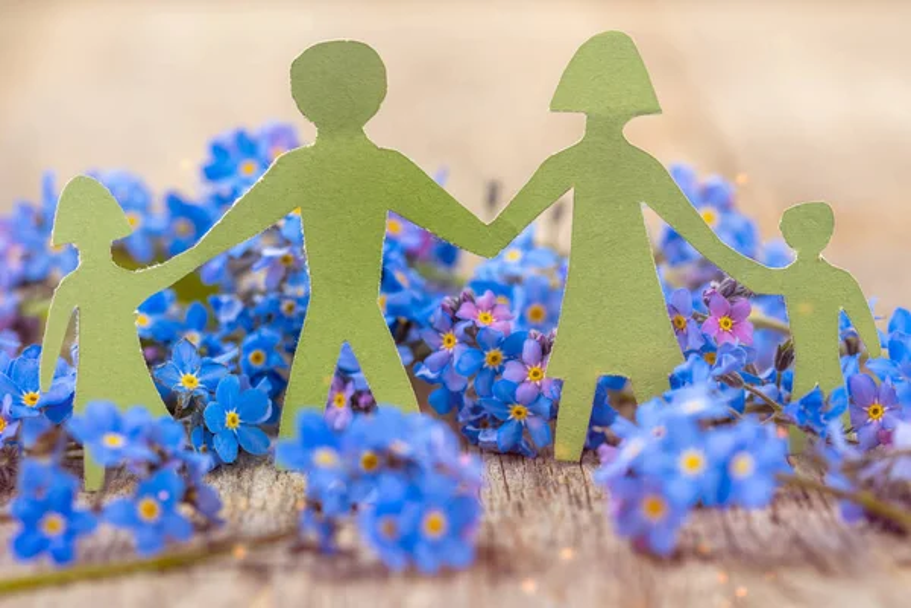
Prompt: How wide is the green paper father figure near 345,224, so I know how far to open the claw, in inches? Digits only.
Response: 1.6

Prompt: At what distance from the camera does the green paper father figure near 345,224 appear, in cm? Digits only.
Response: 18.8

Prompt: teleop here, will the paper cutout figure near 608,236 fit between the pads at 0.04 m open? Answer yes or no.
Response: Yes

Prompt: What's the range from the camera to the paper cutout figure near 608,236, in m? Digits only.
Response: 0.190

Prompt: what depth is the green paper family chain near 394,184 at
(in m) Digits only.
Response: 0.188

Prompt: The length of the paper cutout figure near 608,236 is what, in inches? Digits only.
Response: 1.9

